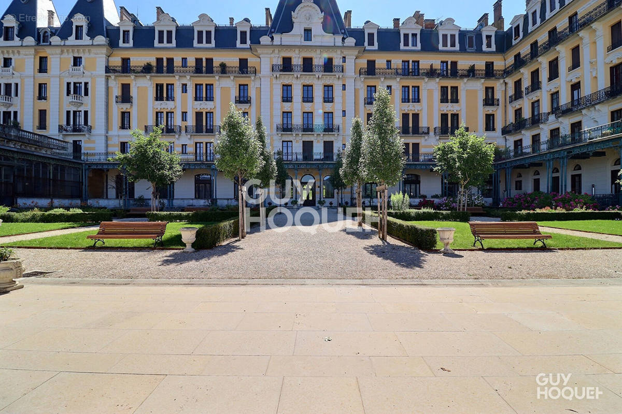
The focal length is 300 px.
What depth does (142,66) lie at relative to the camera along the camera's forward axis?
1444 inches

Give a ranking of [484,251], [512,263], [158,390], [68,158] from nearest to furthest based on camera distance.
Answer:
[158,390] < [512,263] < [484,251] < [68,158]

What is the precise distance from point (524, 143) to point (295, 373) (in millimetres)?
40393

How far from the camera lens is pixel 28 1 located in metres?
37.8

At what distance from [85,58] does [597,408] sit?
48840mm

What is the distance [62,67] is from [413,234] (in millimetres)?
45145

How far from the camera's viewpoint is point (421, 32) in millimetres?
39062

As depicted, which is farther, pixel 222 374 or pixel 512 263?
pixel 512 263

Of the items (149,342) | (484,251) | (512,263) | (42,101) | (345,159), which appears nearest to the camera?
(149,342)

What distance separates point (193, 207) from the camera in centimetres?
3059

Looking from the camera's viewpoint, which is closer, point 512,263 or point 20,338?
point 20,338

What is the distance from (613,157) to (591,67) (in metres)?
8.12

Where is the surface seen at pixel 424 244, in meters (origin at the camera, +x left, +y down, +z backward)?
(-4.01, 1.34, -10.56)

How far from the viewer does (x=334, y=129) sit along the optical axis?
1427 inches

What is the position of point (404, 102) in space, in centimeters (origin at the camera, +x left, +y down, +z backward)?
(-1180, -1328, -3797)

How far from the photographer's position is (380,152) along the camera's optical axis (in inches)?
522

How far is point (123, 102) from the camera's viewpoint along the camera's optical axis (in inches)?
1437

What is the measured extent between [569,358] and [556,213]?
18011 mm

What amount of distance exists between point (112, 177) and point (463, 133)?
38.2 meters

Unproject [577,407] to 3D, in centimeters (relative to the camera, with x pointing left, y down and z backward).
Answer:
(-244, 183, -274)

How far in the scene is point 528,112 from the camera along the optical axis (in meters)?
33.7

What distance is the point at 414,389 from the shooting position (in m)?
2.96

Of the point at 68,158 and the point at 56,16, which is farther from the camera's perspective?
the point at 56,16
